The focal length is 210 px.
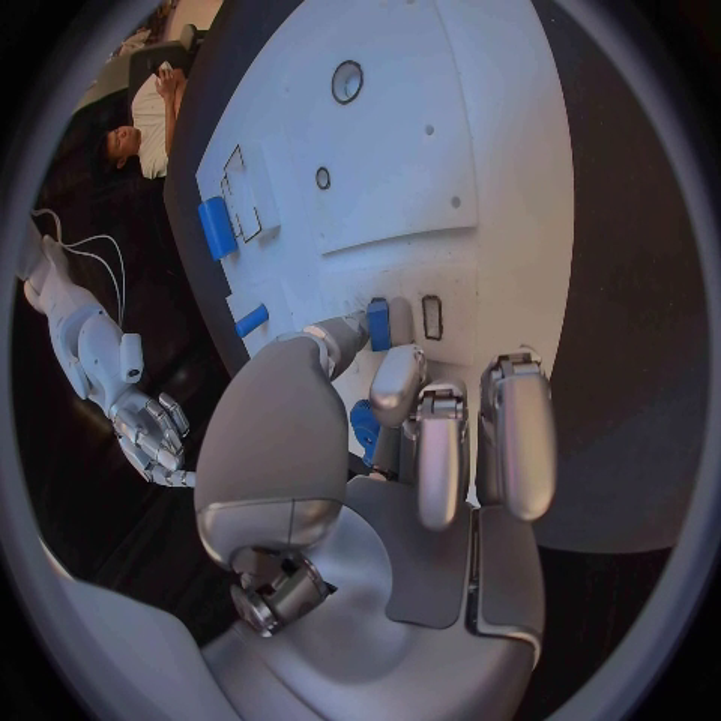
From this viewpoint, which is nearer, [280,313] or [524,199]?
[524,199]

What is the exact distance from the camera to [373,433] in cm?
19.1

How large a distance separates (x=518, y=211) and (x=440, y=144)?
4.6cm

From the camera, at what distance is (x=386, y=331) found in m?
0.128

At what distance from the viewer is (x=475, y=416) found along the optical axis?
0.453ft

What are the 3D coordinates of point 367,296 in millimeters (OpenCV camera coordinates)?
(3, -35, 136)

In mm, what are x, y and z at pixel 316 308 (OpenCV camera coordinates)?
(-42, -38, 178)

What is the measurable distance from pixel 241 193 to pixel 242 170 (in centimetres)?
1.9

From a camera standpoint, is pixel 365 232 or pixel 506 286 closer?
pixel 506 286

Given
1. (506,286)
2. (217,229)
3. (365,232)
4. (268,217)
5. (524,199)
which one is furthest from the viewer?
(217,229)

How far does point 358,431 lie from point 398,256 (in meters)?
0.144

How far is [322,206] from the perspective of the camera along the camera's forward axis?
12.1 centimetres

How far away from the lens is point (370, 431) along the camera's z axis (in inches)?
7.62

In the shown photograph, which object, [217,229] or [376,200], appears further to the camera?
[217,229]

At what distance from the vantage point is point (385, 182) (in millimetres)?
95

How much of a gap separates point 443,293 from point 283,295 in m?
0.154

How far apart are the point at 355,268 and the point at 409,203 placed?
0.055m

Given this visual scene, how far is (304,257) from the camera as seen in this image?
0.521 ft

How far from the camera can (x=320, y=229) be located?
130 mm

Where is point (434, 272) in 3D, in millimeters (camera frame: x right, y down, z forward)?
(40, -39, 106)

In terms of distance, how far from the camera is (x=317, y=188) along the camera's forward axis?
11.6 centimetres

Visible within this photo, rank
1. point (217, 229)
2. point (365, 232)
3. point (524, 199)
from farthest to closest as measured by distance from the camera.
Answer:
point (217, 229) > point (365, 232) > point (524, 199)

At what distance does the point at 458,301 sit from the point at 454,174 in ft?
0.178
